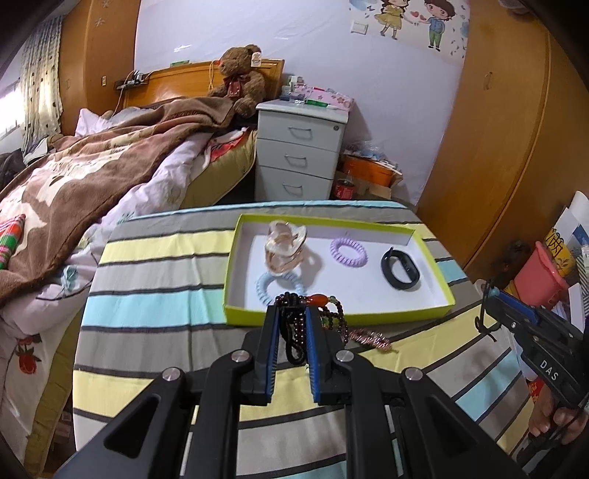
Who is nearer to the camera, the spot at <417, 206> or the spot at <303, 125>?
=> The spot at <303, 125>.
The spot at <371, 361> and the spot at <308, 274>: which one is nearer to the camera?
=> The spot at <371, 361>.
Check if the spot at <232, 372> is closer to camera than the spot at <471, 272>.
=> Yes.
